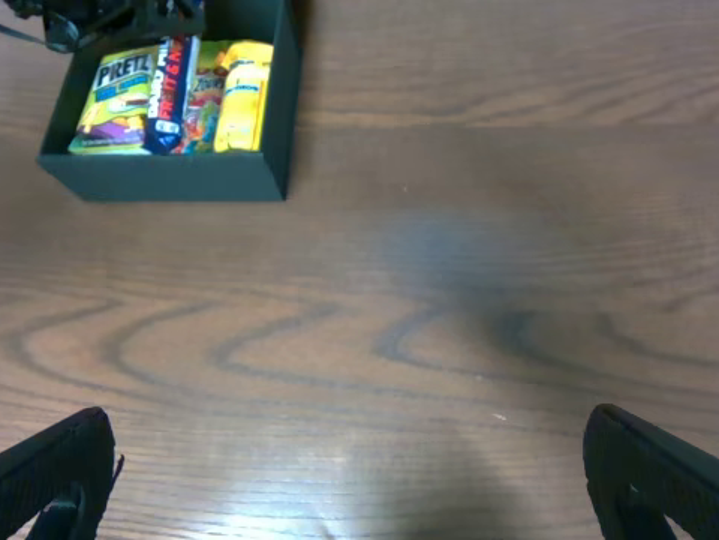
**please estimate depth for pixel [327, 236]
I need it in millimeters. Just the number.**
434

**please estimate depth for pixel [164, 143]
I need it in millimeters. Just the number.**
425

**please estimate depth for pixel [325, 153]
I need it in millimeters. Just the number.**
466

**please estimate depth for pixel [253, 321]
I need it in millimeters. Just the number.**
410

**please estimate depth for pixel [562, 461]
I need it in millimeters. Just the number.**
354

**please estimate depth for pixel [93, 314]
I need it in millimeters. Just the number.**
423

